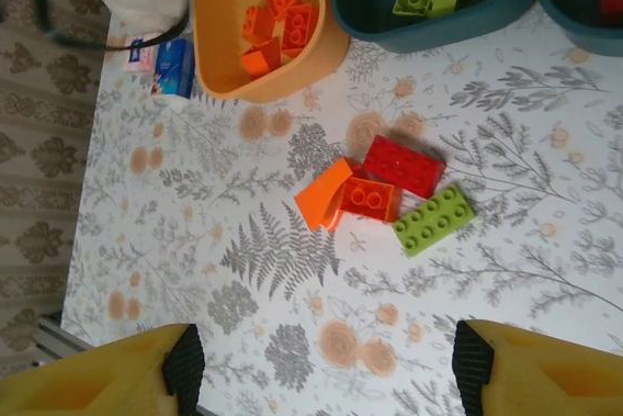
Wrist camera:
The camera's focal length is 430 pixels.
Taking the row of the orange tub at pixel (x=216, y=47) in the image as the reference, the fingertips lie below it.
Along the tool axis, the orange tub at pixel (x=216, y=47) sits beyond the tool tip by 41.7 cm.
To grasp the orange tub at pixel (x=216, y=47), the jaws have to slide left.
